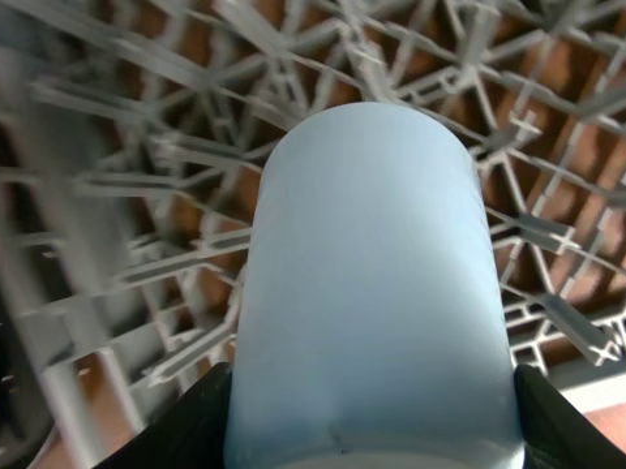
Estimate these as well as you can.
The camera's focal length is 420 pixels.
- how far from the light-blue cup seen at [373, 388] are the gripper tips right now
Give it in millimetres. Number only.
= 31
